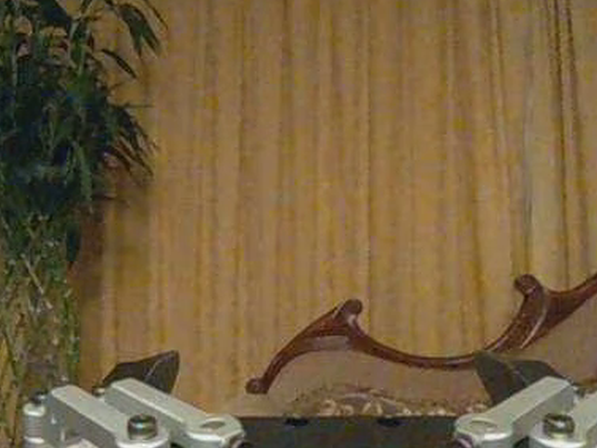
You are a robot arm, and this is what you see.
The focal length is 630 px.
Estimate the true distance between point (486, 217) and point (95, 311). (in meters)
1.654 meters

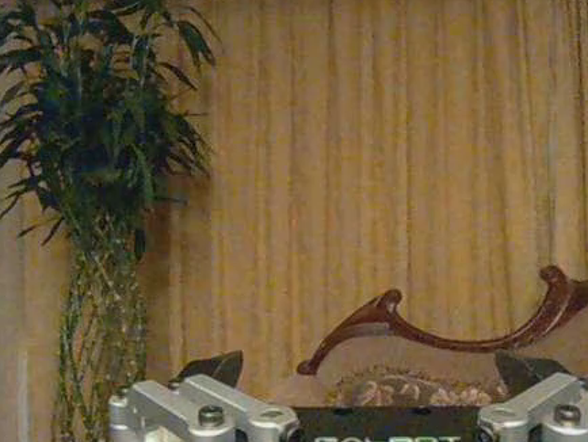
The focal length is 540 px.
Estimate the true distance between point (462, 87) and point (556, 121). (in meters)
0.439 meters

